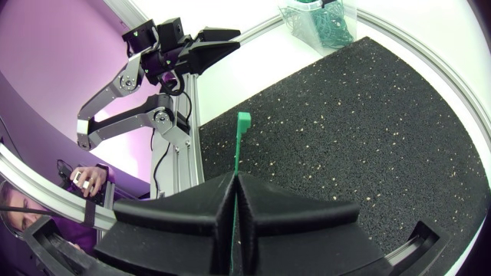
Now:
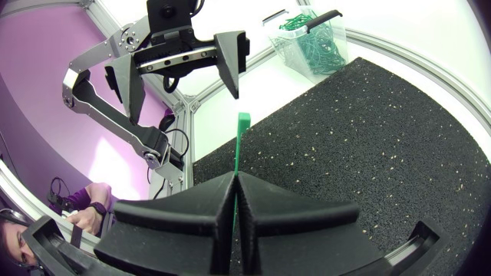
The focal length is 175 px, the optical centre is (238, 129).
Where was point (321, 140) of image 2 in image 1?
[329, 110]
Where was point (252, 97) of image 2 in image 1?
[259, 62]
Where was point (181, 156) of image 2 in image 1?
[186, 119]
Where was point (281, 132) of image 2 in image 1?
[291, 98]
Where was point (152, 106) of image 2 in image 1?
hidden
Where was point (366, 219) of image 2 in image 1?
[370, 187]
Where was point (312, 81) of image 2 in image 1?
[320, 53]
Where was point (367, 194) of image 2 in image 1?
[371, 164]
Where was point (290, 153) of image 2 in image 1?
[299, 120]
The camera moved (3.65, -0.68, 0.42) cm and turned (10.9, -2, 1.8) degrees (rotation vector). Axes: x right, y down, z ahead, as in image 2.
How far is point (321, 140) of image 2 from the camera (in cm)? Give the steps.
Match in image 1: (329, 110)
Lens distortion: too large to triangulate
Depth by eye ≈ 31.5 cm
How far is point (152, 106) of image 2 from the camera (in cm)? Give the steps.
Match in image 1: hidden, so can't triangulate
Depth by eye ≈ 231.7 cm
